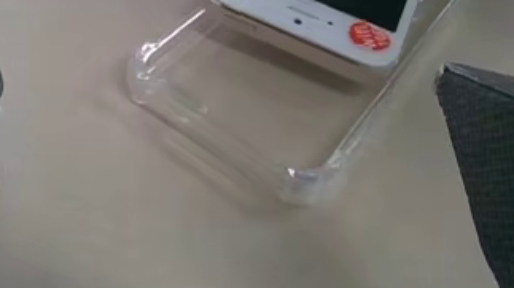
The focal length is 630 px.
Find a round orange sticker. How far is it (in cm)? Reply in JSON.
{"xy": [363, 32], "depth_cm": 16.9}
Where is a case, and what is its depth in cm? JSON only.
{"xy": [285, 124], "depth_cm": 15.8}
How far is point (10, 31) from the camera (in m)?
0.17
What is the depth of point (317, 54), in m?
0.17
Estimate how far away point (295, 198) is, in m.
0.14
